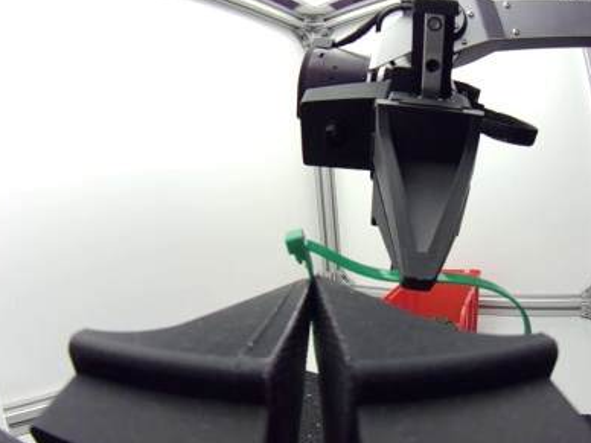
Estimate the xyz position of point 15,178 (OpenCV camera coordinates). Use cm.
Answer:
(-41.6, -5.1, 38.6)

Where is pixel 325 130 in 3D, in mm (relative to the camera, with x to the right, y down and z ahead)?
(16, -50, 184)

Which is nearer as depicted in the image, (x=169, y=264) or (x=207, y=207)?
(x=169, y=264)

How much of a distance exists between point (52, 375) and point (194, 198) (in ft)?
1.399

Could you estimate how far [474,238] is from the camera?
713 mm

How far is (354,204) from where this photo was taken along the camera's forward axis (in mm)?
905

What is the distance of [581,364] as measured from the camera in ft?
1.250

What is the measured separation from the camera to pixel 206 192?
2.193ft

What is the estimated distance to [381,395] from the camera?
0.038 m

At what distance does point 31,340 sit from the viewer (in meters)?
0.396

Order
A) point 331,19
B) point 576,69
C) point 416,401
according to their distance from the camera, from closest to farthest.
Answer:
1. point 416,401
2. point 576,69
3. point 331,19

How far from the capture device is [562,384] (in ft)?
1.168

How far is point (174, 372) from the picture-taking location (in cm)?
3.9

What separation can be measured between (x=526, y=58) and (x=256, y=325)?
2.657 feet

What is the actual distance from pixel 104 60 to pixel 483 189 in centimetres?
80.6

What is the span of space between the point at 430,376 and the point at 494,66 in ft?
2.646

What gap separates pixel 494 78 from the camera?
24.69 inches

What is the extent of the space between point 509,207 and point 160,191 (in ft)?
2.343

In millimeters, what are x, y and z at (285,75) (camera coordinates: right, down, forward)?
(-28, -380, 844)

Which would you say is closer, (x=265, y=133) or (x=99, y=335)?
(x=99, y=335)

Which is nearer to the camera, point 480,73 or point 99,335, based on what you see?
point 99,335

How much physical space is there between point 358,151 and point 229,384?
0.542ft

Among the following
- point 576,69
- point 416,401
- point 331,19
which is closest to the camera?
point 416,401
